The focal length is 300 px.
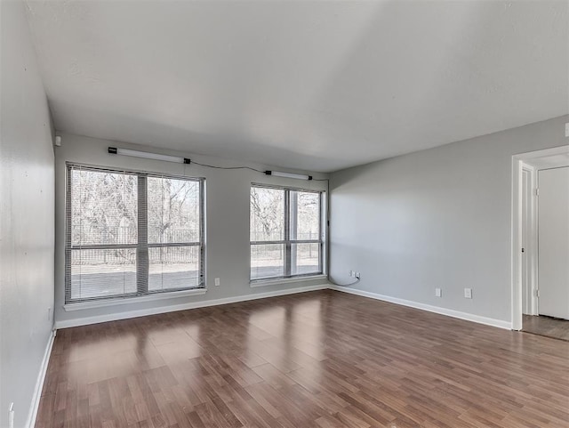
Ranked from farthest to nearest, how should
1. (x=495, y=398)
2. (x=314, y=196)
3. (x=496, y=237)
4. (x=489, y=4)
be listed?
(x=314, y=196), (x=496, y=237), (x=495, y=398), (x=489, y=4)

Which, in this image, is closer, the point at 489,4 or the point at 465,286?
the point at 489,4

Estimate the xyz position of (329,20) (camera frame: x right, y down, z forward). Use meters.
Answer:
(0.27, -1.14, 1.74)

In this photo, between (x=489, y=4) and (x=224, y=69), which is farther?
(x=224, y=69)

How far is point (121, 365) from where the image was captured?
2.69 meters

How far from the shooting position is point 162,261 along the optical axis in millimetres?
4465

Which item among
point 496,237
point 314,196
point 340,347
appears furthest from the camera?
point 314,196

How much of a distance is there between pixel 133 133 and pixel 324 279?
449 centimetres

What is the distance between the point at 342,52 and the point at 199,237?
3.62 m

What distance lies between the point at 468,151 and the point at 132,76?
414 centimetres

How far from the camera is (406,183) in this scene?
4.87 m

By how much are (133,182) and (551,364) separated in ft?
17.1

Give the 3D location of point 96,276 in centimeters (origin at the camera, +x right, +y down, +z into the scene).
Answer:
(-251, 83, 394)

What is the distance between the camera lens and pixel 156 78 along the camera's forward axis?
2.42 metres

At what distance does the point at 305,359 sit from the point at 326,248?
3.68 metres

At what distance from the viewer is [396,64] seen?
2.21 meters

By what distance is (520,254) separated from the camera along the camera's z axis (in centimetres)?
368

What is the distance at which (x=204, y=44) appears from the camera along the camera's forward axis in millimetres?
1986

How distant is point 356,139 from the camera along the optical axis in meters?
4.06

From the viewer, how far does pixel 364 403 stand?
82.5 inches

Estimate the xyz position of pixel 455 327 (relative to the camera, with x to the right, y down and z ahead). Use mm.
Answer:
(2154, 1432, 3713)

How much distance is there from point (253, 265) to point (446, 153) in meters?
3.63
